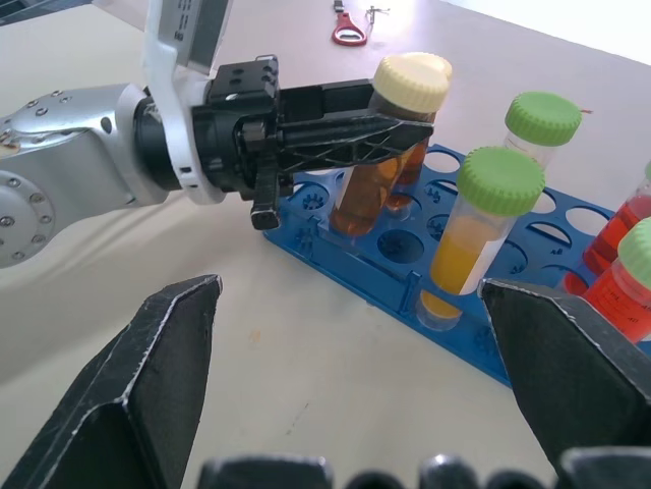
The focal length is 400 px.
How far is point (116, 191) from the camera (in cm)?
20.5
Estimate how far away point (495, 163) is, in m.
0.17
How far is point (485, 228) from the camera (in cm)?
18.0
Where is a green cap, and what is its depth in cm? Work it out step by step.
Pixel: (541, 117)
Edge pixels: (511, 104), (574, 132)
Span in the image = √((574 − 511)² + (132 − 104)²) = 69 px
Real span ≈ 3.4 cm
Depth = focal length × real span / span in the image = 400 × 3.4 / 69 = 19.7 cm
